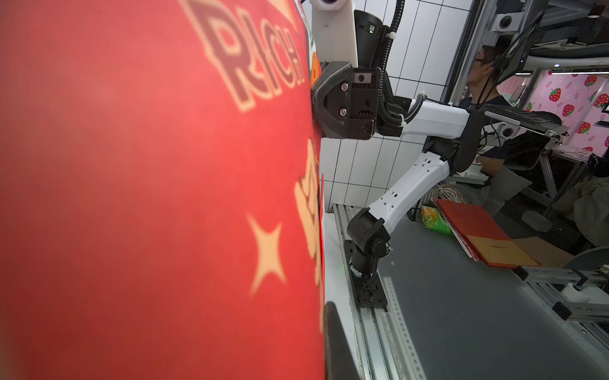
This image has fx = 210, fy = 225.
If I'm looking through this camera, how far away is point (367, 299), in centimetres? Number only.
46.0
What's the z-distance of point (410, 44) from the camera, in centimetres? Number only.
56.7
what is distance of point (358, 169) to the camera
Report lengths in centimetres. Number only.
74.0
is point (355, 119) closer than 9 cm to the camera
No.
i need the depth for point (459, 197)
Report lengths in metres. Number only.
0.854
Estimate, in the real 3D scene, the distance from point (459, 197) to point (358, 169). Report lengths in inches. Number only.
17.7
